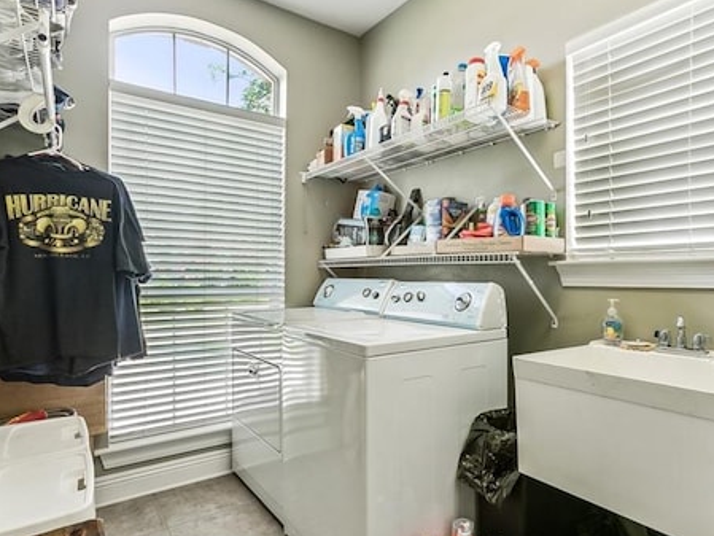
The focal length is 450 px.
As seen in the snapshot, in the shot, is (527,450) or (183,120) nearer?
(527,450)

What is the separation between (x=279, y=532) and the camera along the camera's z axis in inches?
84.8

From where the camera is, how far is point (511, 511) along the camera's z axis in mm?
1539

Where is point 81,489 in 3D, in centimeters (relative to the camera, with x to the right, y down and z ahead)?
(-77, 63, 137)

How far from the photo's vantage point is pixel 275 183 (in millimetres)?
3062

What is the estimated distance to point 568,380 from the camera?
3.89 feet

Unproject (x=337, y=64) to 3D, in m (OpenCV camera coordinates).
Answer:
(-0.11, -1.44, 3.27)

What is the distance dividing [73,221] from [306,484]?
4.84ft

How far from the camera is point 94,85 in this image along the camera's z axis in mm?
2554

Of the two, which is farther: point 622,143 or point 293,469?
point 293,469

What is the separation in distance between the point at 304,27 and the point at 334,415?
104 inches

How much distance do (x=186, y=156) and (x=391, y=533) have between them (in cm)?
230

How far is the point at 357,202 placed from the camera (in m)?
3.04

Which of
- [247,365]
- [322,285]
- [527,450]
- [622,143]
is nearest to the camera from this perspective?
[527,450]

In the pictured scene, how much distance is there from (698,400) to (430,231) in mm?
1525

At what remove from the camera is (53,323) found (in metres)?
2.02

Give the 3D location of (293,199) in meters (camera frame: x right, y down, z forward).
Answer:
(-0.40, -0.45, 3.09)

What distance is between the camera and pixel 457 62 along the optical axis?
7.99 feet

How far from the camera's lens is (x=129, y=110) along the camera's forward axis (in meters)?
2.66

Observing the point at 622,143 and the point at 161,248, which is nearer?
the point at 622,143

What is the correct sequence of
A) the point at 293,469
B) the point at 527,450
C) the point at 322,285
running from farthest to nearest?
the point at 322,285
the point at 293,469
the point at 527,450

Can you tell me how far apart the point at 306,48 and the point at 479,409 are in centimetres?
263

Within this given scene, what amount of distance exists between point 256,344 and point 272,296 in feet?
2.24
